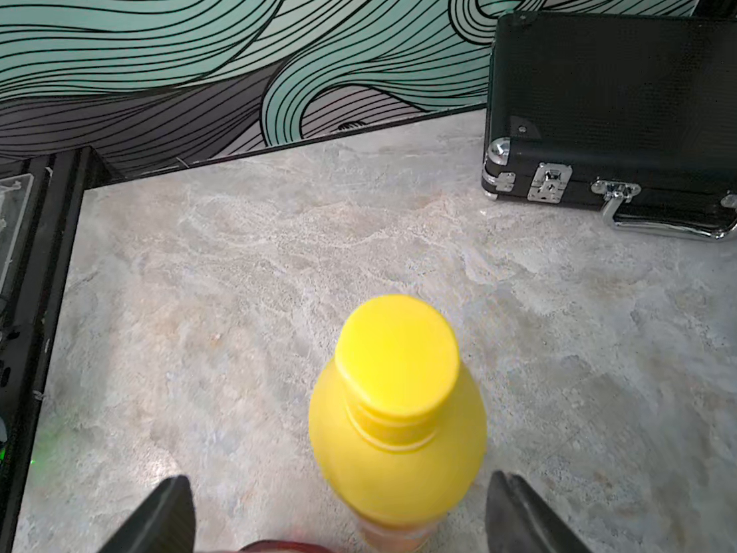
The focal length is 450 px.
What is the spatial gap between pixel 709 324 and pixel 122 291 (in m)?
0.488

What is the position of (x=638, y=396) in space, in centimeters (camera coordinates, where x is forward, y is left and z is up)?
(34.4, -19.0, -7.9)

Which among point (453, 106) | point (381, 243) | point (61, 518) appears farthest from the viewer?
point (453, 106)

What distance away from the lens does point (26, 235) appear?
1.391 feet

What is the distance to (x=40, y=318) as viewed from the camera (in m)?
0.381

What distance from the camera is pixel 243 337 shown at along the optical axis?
372 millimetres

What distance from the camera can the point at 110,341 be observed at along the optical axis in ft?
1.219

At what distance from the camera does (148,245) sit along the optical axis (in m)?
0.422

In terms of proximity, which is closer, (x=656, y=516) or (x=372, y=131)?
(x=656, y=516)

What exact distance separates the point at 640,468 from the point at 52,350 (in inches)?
18.06

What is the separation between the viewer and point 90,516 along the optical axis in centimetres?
30.7

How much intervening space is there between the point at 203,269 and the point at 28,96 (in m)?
0.262

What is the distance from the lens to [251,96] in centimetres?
48.9

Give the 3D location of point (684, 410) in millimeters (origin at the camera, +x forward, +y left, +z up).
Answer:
(338, -217, -85)

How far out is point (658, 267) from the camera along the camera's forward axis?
39.6cm

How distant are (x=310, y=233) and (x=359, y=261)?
5.7 cm

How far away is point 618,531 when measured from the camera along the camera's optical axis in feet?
0.993

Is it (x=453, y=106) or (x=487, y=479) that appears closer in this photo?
(x=487, y=479)

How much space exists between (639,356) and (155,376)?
14.78 inches

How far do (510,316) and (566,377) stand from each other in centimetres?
5.7

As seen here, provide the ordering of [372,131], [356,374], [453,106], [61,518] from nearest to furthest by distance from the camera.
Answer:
[356,374] → [61,518] → [372,131] → [453,106]

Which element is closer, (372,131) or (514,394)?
(514,394)

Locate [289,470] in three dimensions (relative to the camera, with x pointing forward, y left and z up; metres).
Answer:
(0.322, 0.057, -0.127)
